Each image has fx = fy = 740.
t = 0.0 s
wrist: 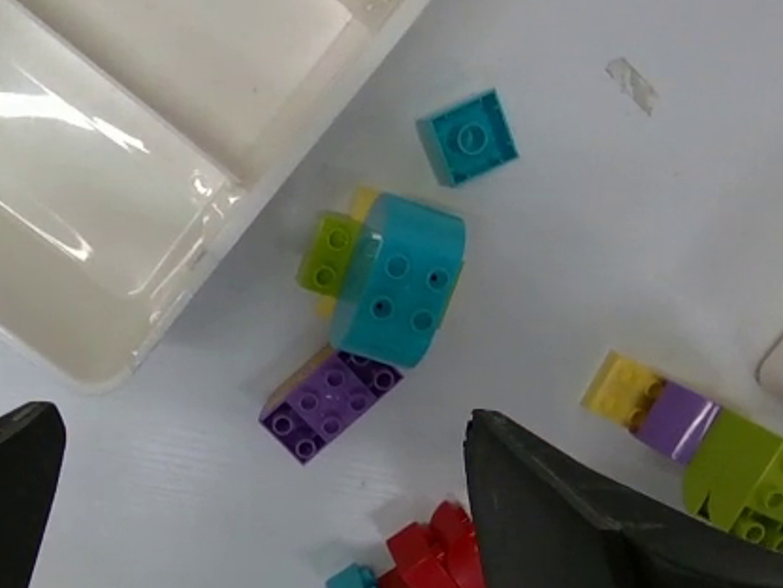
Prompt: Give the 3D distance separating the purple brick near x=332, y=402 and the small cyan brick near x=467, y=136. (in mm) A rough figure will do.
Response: roughly 132 millimeters

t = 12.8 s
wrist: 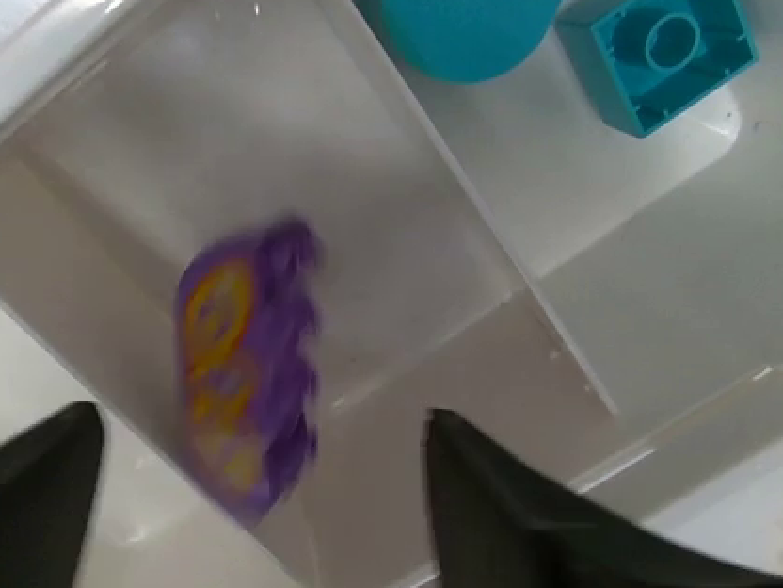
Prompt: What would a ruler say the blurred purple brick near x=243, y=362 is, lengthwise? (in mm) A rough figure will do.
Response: Maybe 70 millimeters.

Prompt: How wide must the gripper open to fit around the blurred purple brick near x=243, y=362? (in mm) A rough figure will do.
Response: Best guess: 33 millimeters.

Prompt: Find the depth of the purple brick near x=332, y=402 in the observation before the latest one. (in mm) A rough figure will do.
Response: It's roughly 339 millimeters from the lens.

